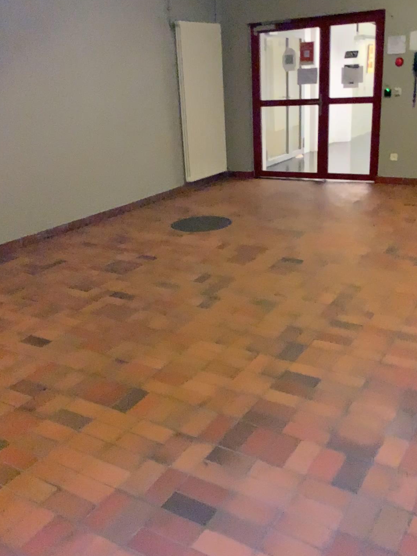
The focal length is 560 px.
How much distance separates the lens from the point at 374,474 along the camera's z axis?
7.17ft

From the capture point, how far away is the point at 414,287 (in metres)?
3.97

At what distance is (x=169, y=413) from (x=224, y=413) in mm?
262

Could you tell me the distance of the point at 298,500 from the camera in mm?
2071

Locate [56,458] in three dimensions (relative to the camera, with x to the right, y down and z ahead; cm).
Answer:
(-65, 76, 238)

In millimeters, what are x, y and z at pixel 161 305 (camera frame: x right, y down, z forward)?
(-329, 194, 3909)

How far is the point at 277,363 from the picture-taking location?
3.06 metres

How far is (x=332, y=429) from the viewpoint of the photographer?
2.47 m

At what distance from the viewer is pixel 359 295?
3892mm

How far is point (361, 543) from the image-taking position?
188cm

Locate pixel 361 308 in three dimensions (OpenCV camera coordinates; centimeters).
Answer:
(101, 20, 368)

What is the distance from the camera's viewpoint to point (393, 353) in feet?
10.1

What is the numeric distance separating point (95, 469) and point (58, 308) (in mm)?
1851

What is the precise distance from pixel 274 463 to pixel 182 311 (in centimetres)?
168

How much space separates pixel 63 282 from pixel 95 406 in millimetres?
1918

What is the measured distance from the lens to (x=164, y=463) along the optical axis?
232 centimetres
